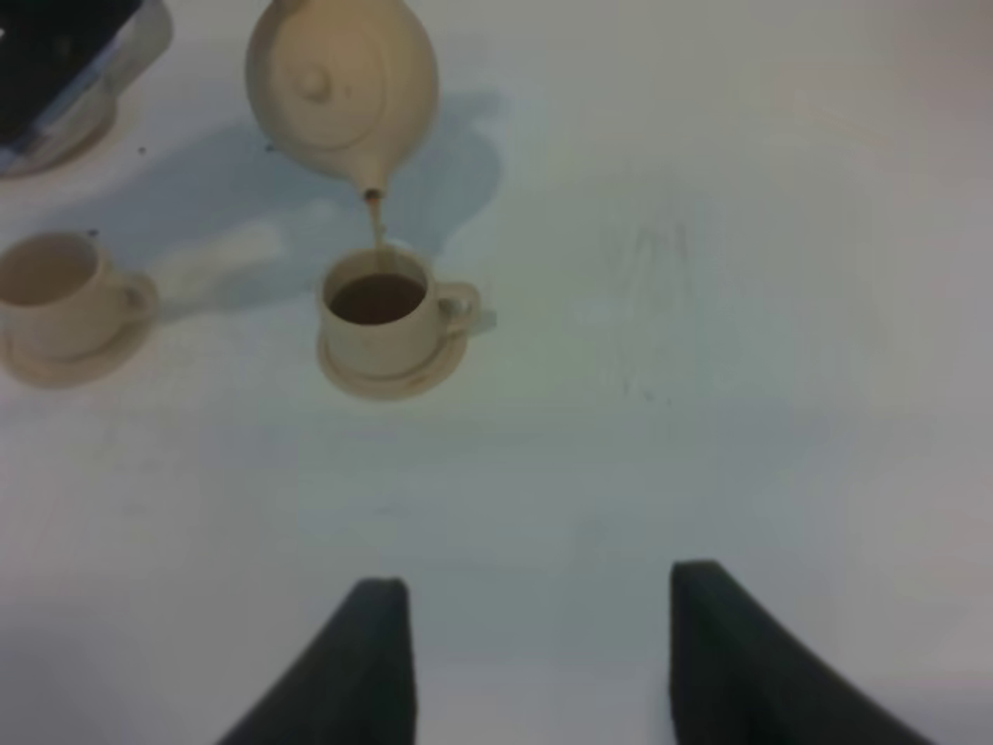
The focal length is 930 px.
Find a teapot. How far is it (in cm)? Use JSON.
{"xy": [339, 70], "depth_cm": 39.4}
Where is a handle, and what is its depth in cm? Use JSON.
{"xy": [460, 301], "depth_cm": 47.5}
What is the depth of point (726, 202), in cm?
53.5
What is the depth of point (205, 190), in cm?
56.2
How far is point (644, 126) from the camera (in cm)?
58.0
